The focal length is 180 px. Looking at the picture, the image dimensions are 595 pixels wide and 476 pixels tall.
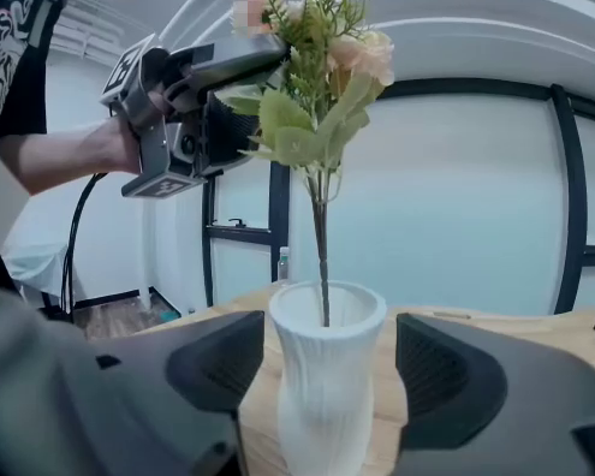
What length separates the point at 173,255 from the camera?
5.080 feet

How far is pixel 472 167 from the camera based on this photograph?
0.585 metres

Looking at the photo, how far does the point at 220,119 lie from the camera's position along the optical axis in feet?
0.504

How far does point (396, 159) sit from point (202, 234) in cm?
168.4

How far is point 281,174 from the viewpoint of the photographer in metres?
1.116

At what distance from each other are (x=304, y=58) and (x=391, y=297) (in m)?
1.039

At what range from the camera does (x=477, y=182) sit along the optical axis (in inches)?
22.90

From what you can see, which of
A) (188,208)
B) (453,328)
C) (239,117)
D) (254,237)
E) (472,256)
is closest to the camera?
(453,328)

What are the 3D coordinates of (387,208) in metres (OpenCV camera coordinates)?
(0.463, -0.151, 0.851)

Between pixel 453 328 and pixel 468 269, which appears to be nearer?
pixel 453 328

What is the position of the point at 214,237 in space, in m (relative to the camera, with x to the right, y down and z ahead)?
(-0.752, 0.000, 1.608)

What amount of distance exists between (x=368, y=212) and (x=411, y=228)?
0.802 ft

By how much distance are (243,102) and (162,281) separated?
2.335 meters

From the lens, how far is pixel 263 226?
51.34 inches

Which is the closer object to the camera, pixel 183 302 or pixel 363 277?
pixel 363 277

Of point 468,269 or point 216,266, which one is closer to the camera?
point 468,269

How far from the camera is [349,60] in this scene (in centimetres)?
9.9

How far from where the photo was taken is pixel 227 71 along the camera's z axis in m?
0.108

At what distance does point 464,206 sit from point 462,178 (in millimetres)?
138

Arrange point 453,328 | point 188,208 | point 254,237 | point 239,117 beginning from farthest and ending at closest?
point 188,208, point 254,237, point 239,117, point 453,328

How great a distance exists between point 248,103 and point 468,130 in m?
1.062

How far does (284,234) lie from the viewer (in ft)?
3.854

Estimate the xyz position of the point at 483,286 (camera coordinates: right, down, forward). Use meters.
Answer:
(0.903, 0.263, 0.605)
